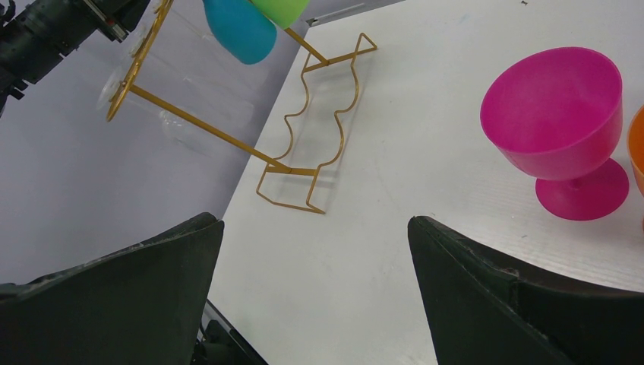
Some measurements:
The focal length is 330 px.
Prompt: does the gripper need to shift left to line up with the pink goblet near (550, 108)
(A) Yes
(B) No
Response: (B)

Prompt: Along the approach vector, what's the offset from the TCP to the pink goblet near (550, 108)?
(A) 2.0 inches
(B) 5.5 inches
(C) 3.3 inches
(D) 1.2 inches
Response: (B)

